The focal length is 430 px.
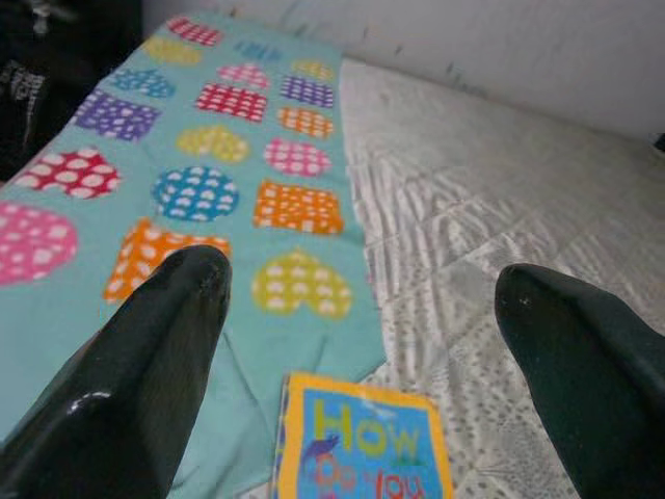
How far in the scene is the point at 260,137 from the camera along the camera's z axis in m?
0.787

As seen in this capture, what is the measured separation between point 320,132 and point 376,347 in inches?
20.73

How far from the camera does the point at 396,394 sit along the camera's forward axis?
439mm

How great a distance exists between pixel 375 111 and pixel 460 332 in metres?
0.678

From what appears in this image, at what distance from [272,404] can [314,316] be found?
12.7cm

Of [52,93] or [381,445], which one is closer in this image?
[381,445]

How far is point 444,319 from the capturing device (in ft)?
1.826

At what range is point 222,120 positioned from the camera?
79.6cm

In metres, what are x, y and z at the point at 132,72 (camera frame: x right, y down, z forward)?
(-0.402, -0.345, 0.826)

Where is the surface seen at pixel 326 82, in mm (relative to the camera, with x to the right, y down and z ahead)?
(-26, -428, 1092)

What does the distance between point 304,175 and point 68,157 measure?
13.91 inches

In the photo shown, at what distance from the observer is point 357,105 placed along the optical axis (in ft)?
3.435

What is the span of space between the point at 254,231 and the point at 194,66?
54.6 cm

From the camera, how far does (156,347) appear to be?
0.209 ft

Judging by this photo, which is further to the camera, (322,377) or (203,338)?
(322,377)

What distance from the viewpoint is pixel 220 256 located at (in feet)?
0.313

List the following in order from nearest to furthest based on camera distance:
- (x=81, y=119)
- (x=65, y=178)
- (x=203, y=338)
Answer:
1. (x=203, y=338)
2. (x=65, y=178)
3. (x=81, y=119)

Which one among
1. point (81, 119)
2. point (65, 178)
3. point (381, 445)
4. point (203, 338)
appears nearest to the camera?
point (203, 338)

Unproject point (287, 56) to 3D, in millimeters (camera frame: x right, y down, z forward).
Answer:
(-135, -519, 1143)

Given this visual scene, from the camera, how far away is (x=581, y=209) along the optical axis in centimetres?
94.7

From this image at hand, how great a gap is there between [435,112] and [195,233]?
0.852 metres

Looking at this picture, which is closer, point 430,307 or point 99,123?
point 430,307

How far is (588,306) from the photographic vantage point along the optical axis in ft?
0.239
